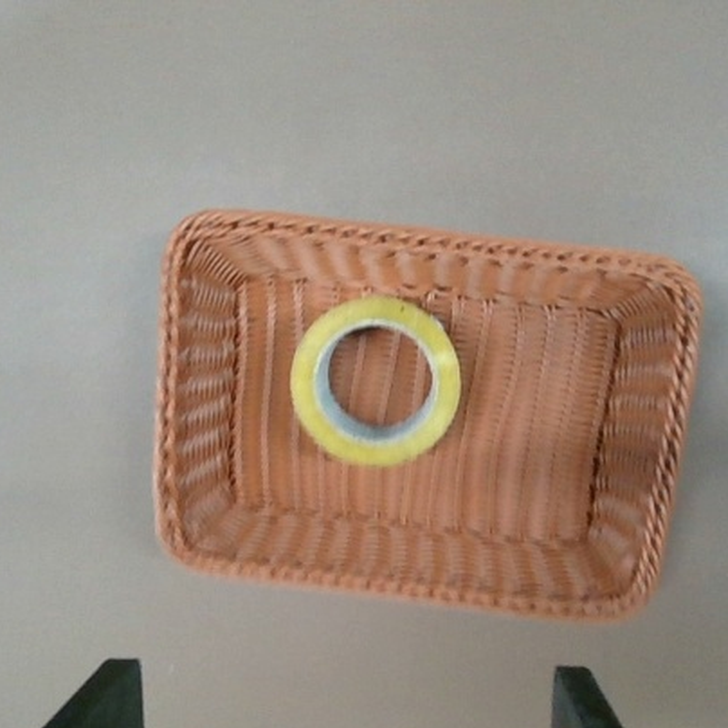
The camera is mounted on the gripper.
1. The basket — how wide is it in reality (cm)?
24.3
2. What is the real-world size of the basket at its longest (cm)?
34.2
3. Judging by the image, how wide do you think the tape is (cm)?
11.1
